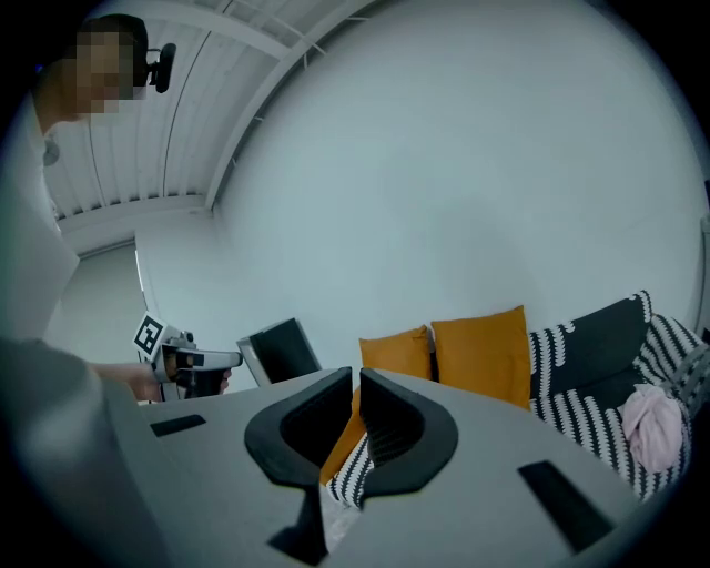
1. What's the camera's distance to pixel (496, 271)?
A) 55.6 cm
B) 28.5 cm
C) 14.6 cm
A
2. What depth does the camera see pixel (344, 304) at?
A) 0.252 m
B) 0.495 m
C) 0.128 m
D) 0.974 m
D
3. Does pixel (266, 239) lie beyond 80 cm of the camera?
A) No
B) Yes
B
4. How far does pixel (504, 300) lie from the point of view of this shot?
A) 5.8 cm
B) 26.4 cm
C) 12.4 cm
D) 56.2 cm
D
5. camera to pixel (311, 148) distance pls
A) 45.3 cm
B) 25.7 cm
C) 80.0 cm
C
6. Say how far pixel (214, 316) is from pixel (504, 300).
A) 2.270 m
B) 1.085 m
A
